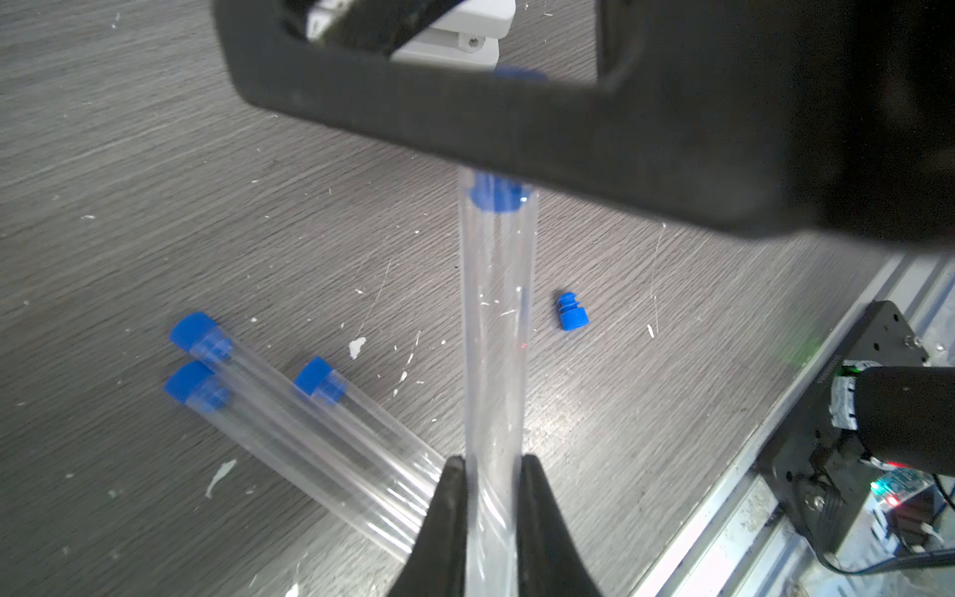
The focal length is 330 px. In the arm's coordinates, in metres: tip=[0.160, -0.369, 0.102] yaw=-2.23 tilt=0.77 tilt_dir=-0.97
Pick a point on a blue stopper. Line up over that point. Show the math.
Blue stopper: pixel (575, 318)
Going straight down, the gripper lands at: (435, 434)
Error right in the picture ≈ 0.079 m
Error up in the picture ≈ 0.059 m
Picture right, in the arm's axes = (cos(yaw), sin(yaw)) = (cos(-2.23), sin(-2.23)) = (-0.612, -0.790)
Picture up, in the arm's axes = (-sin(yaw), cos(yaw)) = (0.790, -0.612)
Move = error right × picture right + error up × picture up = 0.079 × (-0.612, -0.790) + 0.059 × (0.790, -0.612) = (-0.002, -0.099) m
New position = tip + move = (0.160, -0.369) + (-0.002, -0.099) = (0.158, -0.468) m
Distance to move = √((-0.002)² + (-0.099)²) = 0.099 m
Already lined up (within 0.02 m)? 0.099 ≥ 0.02, so no
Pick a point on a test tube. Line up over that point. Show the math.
Test tube: pixel (306, 458)
Going straight down, the gripper lands at: (435, 434)
Error right in the picture ≈ -0.061 m
Error up in the picture ≈ -0.007 m
Picture right, in the arm's axes = (cos(yaw), sin(yaw)) = (cos(-2.23), sin(-2.23)) = (-0.612, -0.790)
Picture up, in the arm's axes = (-sin(yaw), cos(yaw)) = (0.790, -0.612)
Move = error right × picture right + error up × picture up = -0.061 × (-0.612, -0.790) + (-0.007) × (0.790, -0.612) = (0.032, 0.052) m
New position = tip + move = (0.160, -0.369) + (0.032, 0.052) = (0.192, -0.317) m
Distance to move = √(0.032² + 0.052²) = 0.061 m
Already lined up (within 0.02 m)? 0.061 ≥ 0.02, so no
